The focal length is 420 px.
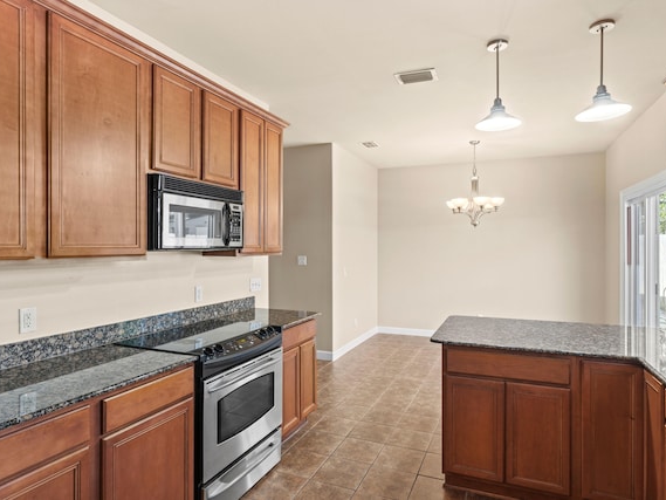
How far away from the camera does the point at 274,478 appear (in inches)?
108

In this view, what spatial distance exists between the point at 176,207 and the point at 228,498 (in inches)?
65.9

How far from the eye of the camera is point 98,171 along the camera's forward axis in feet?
6.97

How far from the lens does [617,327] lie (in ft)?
9.33

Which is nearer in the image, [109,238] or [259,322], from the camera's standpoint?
[109,238]

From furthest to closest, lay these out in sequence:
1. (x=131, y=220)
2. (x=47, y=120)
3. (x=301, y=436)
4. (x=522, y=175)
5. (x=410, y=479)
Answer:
(x=522, y=175), (x=301, y=436), (x=410, y=479), (x=131, y=220), (x=47, y=120)

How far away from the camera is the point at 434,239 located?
671cm

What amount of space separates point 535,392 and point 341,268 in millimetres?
3545

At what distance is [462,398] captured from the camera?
8.07 feet

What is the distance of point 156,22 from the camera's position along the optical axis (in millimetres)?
2565

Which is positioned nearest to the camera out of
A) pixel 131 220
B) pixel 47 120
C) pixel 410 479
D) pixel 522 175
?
pixel 47 120

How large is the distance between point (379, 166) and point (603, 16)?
4.56 meters

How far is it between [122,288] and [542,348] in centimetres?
243

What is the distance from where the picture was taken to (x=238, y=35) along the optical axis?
2.71 metres

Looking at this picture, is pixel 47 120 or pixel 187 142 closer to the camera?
pixel 47 120

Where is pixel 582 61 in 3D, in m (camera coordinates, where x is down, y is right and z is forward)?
(-1.34, 1.77, 2.97)

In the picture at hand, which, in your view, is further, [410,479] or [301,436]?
[301,436]

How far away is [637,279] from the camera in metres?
4.65

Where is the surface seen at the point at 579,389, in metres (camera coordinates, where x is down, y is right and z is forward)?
(0.74, 1.31, 2.22)

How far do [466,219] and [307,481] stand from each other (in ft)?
15.9

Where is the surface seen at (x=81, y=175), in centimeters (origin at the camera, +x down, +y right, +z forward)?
(-35, -119, 204)

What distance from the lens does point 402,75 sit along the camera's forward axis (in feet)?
10.7

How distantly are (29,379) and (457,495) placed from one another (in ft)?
7.55
